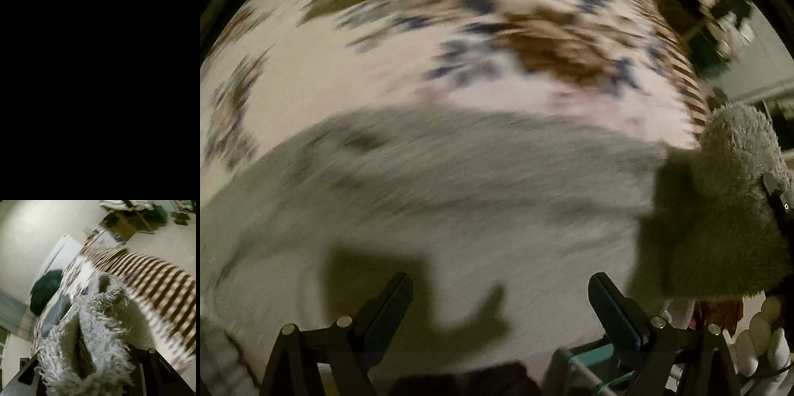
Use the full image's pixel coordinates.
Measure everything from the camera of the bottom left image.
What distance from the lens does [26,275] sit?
194.4 cm

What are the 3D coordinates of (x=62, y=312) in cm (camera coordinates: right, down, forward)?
(-21.4, 8.3, 53.1)

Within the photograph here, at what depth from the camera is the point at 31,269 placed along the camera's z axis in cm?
193.4

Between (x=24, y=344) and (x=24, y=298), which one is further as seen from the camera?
(x=24, y=298)

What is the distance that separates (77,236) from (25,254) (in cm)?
143.9

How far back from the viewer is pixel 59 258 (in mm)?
2010

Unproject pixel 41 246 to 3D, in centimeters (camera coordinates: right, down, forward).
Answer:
(-140.0, -132.1, 177.7)

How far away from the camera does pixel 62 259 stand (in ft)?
6.708

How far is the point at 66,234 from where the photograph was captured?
1846 mm

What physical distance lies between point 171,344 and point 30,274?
279.3 cm

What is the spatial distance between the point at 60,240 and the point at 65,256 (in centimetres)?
44.2

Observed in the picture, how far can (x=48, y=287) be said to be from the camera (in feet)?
5.024

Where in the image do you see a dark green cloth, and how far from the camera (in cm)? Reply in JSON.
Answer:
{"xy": [45, 293], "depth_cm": 153.0}

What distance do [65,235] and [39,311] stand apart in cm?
187.5

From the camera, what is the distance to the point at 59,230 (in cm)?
175.3

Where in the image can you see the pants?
(97, 320)

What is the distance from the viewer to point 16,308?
1.891 metres

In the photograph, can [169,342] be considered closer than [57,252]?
Yes
